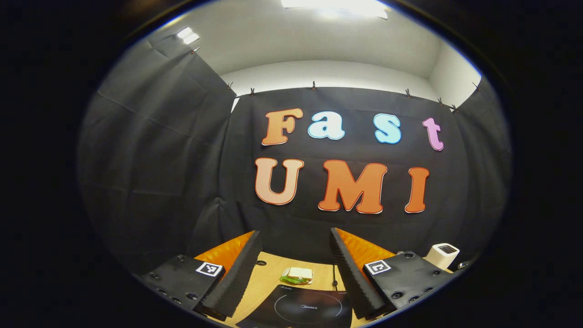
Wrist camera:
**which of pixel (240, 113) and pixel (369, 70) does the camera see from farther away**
Pixel (369, 70).

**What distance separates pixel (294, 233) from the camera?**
778 mm.

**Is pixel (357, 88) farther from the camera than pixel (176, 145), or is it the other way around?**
Pixel (357, 88).

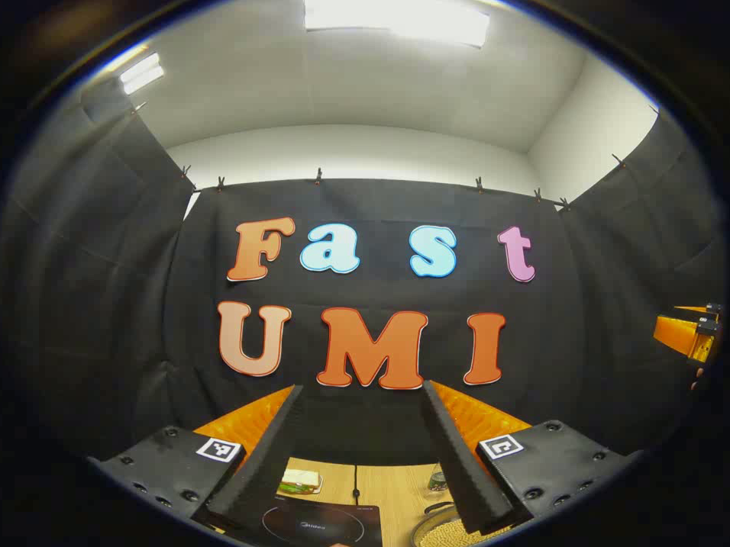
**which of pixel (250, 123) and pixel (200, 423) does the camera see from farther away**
Pixel (250, 123).

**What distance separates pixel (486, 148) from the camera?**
2025 mm.

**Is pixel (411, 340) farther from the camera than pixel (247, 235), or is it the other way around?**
Pixel (247, 235).

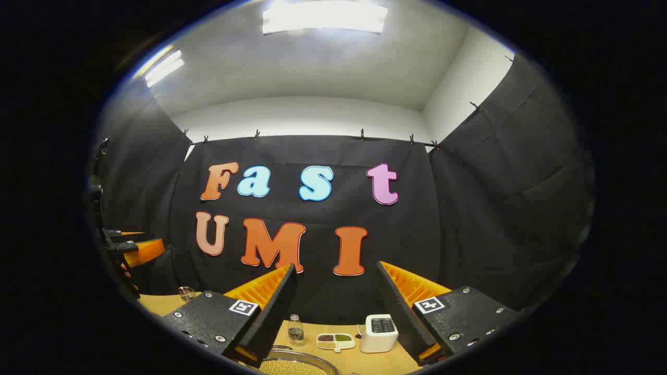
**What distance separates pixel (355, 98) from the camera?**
2261 mm.

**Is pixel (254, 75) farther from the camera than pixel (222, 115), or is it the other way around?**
Pixel (222, 115).

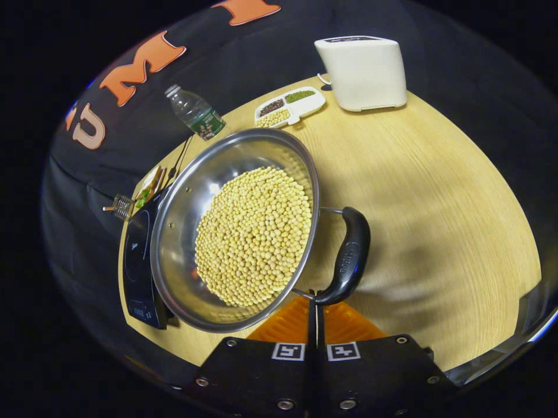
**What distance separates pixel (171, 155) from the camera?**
650 mm.

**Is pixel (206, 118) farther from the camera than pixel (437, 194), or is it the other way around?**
Pixel (206, 118).

